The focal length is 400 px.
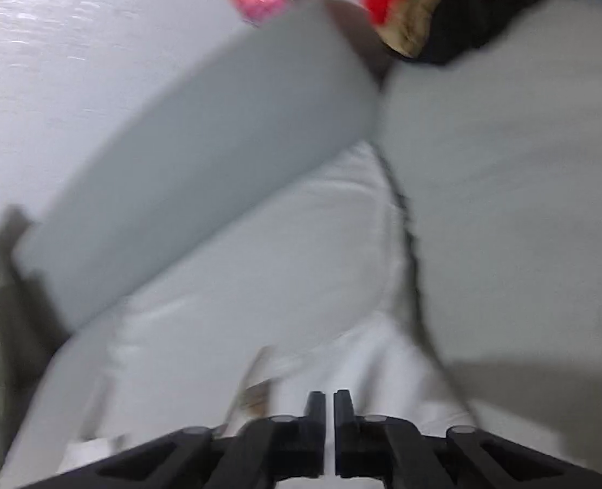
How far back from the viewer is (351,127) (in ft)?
1.719

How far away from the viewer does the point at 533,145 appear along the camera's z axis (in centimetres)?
21.7

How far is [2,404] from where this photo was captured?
2.063ft

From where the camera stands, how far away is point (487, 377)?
16.4cm

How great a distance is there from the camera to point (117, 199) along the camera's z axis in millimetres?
650

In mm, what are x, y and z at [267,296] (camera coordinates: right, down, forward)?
(-30, 47, 361)

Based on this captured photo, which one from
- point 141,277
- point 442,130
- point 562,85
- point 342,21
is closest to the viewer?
point 562,85

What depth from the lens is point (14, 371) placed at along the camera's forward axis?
28.30 inches

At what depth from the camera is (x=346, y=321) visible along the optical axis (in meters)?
0.268

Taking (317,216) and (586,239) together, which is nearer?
(586,239)

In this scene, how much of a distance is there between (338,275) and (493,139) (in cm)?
15.8

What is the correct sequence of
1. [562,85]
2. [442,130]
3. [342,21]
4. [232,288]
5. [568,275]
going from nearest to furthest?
1. [568,275]
2. [562,85]
3. [442,130]
4. [232,288]
5. [342,21]

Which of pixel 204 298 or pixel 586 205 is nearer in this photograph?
pixel 586 205

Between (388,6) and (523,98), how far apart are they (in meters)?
0.232

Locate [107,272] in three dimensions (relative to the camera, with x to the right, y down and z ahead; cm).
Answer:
(-36.2, 4.1, 69.6)

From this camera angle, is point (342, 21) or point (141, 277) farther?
point (141, 277)

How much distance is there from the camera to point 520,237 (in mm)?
192

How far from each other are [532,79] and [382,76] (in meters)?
0.310

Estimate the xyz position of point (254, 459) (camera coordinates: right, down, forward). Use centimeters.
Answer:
(-1.0, 4.1, 7.1)

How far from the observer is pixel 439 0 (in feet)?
1.146

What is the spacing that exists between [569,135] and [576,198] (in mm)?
51

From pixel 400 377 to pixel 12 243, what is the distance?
1054mm

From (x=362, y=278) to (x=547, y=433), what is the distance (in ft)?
0.620
